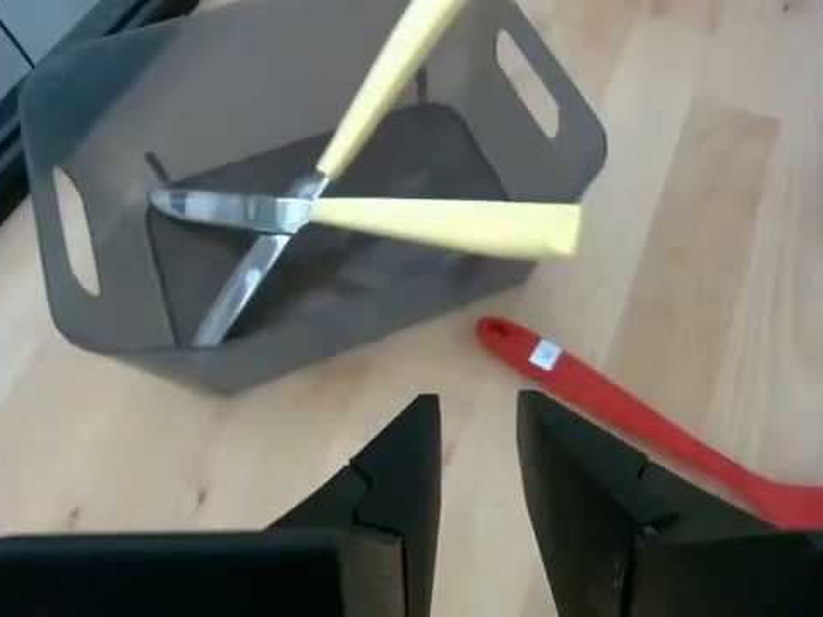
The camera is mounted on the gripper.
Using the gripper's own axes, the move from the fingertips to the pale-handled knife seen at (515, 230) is 21 millimetres right, 17 millimetres up and 92 millimetres forward.
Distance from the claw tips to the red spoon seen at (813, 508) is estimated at 180 millimetres.
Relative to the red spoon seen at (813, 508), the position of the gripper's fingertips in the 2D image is higher.
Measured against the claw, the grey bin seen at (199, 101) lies left.
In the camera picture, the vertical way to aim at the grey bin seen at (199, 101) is up.
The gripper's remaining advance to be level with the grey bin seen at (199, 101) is 182 millimetres.
